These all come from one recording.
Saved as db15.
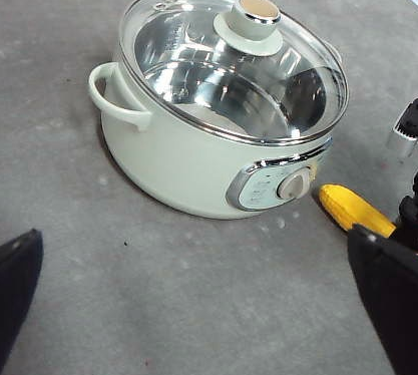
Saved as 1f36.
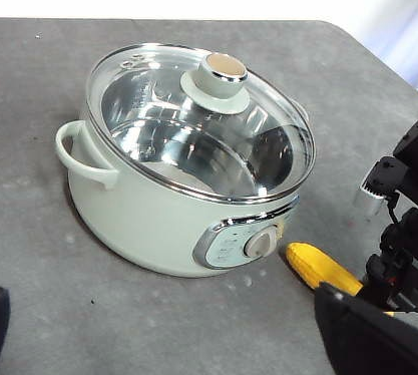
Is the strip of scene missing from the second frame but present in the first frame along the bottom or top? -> bottom
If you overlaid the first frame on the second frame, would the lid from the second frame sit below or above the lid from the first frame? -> below
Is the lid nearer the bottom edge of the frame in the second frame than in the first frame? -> yes
